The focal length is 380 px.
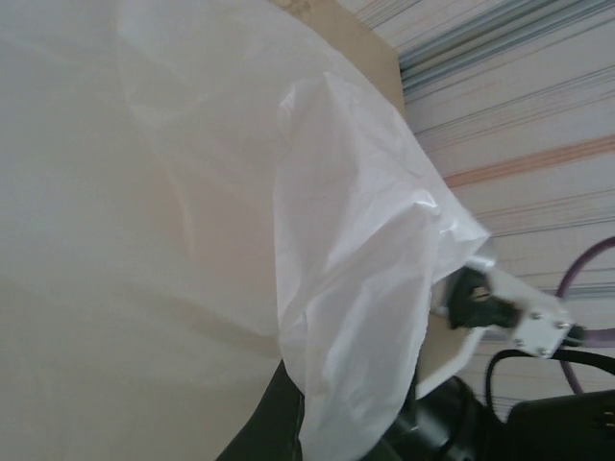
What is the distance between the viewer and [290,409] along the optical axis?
0.074 m

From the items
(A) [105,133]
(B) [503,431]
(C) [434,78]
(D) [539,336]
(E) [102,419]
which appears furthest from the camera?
(C) [434,78]

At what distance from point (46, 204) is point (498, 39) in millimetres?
754

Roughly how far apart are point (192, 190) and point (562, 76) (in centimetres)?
64.0

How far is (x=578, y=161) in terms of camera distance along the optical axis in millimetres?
599

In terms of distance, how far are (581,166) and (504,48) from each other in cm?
25.4

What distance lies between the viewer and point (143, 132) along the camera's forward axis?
0.311m

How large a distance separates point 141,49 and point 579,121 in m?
0.652

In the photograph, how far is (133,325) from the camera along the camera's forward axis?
0.894ft

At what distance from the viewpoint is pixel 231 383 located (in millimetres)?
306

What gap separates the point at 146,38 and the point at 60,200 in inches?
6.00

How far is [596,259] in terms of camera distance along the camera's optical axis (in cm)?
58.0

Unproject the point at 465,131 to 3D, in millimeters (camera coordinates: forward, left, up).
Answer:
(719, -313, 187)

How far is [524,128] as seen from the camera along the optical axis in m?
0.652

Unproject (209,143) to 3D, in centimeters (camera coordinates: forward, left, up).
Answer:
(33.2, 8.4, 7.5)

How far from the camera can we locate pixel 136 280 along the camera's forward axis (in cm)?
28.0

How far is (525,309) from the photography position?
0.479 feet

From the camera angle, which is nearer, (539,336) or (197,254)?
(539,336)

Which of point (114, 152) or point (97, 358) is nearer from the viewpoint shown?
point (97, 358)

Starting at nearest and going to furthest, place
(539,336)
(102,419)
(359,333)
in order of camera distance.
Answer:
(359,333) < (539,336) < (102,419)

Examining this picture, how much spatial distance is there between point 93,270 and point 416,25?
2.214ft

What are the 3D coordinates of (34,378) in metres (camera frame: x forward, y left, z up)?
(0.230, 0.168, -0.094)

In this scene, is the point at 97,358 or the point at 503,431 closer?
the point at 503,431
